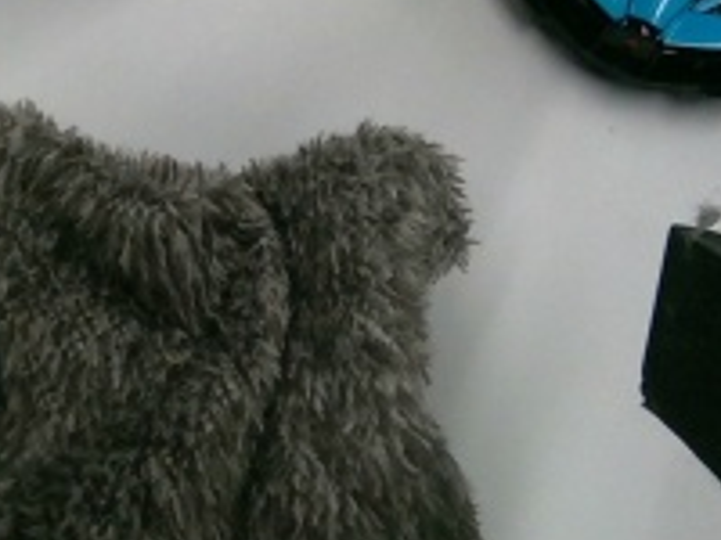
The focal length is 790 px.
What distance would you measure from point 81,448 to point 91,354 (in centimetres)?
1.7

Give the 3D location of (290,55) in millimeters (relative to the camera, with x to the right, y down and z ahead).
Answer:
(-17, -53, 188)

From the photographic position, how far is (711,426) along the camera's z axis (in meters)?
0.09

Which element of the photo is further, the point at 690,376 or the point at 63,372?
the point at 63,372

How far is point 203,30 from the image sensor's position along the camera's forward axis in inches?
7.34

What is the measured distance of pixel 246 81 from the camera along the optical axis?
183 millimetres

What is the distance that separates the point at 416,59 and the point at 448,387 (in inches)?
3.23

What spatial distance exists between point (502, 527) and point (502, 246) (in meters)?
0.06

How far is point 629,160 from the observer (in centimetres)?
19.8

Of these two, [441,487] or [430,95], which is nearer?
[441,487]

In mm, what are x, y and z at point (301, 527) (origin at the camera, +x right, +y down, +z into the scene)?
(-9, 35, 110)

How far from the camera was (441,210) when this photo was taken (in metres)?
0.14

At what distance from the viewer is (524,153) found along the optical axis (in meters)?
0.19

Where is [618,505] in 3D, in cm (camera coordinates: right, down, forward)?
(5.0, 4.6, 16.5)

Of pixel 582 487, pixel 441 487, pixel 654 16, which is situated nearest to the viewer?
pixel 441 487

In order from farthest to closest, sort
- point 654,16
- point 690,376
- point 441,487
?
point 654,16
point 441,487
point 690,376

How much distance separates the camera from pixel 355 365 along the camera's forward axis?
0.12 meters

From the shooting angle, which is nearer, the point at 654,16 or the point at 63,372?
the point at 63,372

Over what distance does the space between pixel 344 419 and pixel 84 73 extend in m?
0.11

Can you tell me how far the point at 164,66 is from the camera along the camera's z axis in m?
0.18

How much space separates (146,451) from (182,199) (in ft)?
0.14

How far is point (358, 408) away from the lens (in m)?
0.12
